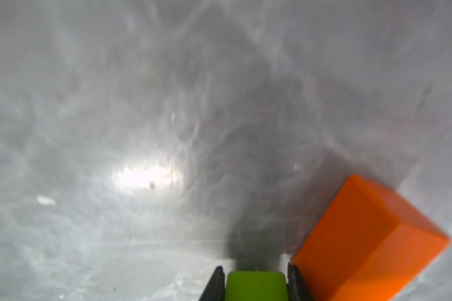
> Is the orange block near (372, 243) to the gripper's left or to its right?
It's right for the orange block near (372, 243).
